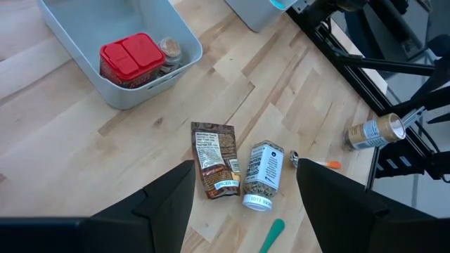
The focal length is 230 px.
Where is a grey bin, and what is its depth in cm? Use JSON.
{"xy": [89, 23], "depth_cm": 33.6}
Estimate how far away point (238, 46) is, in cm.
47.7
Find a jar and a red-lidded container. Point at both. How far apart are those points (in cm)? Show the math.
Jar: pixel (261, 183), depth ≈ 34.6 cm
Red-lidded container: pixel (131, 56), depth ≈ 26.0 cm
Difference in the image plane ≈ 23.2 cm
Depth difference = 34.6 - 26.0 = 8.6 cm
Total distance = √(difference in the image plane² + depth difference²) = √(23.2² + 8.6²) = 24.7 cm
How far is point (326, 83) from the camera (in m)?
0.59
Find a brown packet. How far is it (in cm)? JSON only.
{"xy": [214, 150], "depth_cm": 36.3}
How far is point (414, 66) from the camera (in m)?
0.54
